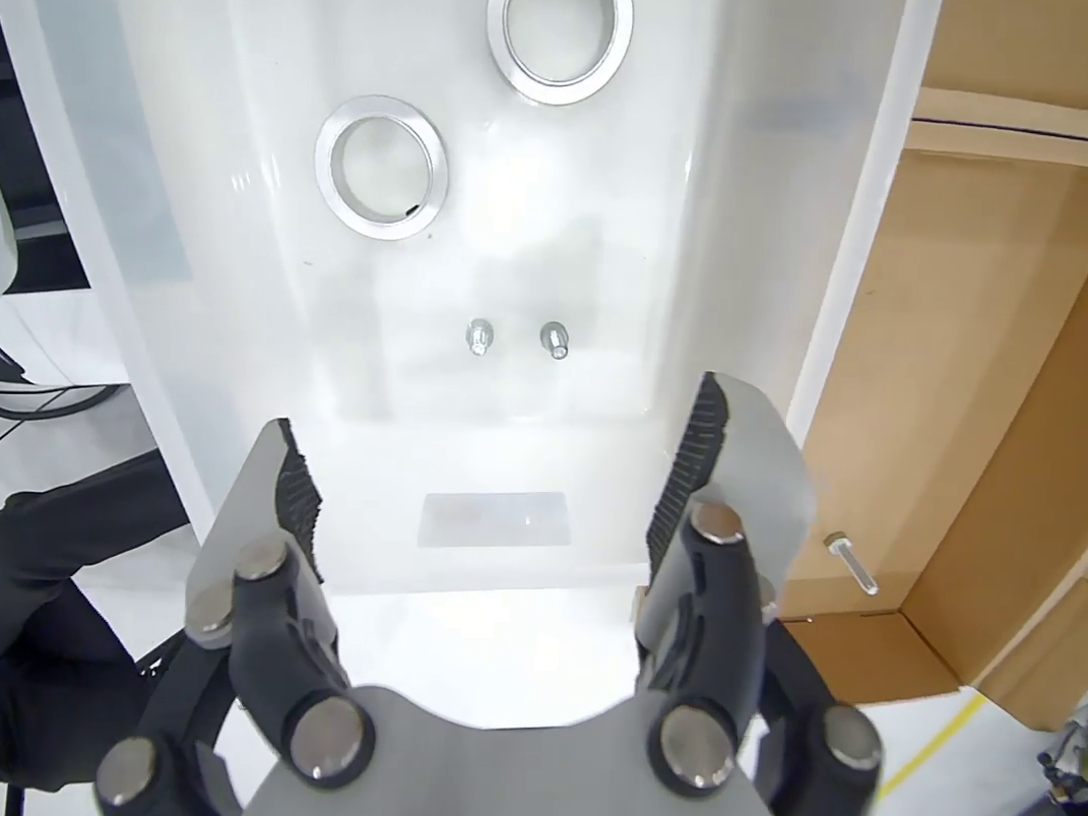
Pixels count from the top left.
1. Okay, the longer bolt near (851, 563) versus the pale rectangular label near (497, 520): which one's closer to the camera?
The pale rectangular label sits closer.
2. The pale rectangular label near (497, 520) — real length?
About 60 millimetres.
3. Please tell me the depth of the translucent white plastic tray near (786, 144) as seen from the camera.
145 millimetres from the camera.
